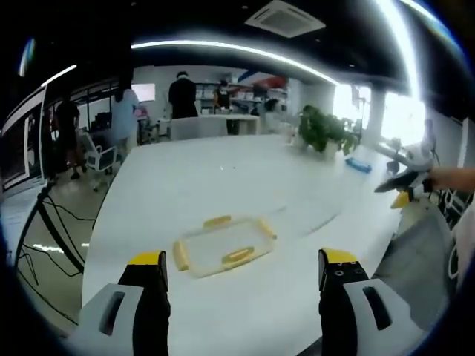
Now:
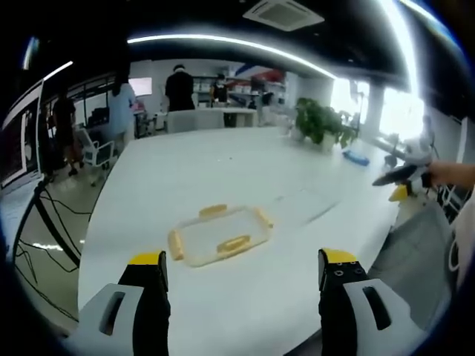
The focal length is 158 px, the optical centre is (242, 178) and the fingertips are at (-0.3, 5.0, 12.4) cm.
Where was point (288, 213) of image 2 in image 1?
[291, 224]
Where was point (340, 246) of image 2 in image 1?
[340, 247]
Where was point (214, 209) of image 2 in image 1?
[218, 220]
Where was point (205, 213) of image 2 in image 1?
[210, 224]
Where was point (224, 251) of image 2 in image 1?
[228, 262]
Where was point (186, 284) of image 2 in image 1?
[190, 293]
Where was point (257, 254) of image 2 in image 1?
[260, 265]
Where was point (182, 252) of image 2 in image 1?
[186, 263]
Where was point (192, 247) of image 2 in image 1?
[197, 258]
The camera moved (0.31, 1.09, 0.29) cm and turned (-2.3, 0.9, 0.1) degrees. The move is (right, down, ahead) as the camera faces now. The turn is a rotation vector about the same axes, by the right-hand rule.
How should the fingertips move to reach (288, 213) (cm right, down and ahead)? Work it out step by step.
In image 1: (291, 224)
Lens distortion: small
Without the rotation = (291, 224) rotated by (2.3, -0.9, -0.1) degrees = (288, 217)
Parallax in y = 217 - 213 = 4 px, too small to triangulate
Depth ≈ 35.6 cm
Right of the camera ≈ 10.9 cm
Down from the camera ≈ 8.5 cm
From the fingertips = (right, down, depth) - fingertips = (10.9, 8.5, 35.6) - (-0.3, 5.0, 12.4) = (11.2, 3.5, 23.2) cm
Is that point where the fingertips would close? no
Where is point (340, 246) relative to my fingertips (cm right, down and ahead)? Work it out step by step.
In image 1: (340, 247)
Lens distortion: too large to triangulate
Depth ≈ 26.0 cm
Right of the camera ≈ 20.5 cm
Down from the camera ≈ 14.3 cm
From the fingertips = (right, down, depth) - fingertips = (20.5, 14.3, 26.0) - (-0.3, 5.0, 12.4) = (20.8, 9.3, 13.6) cm
Is that point where the fingertips would close? no
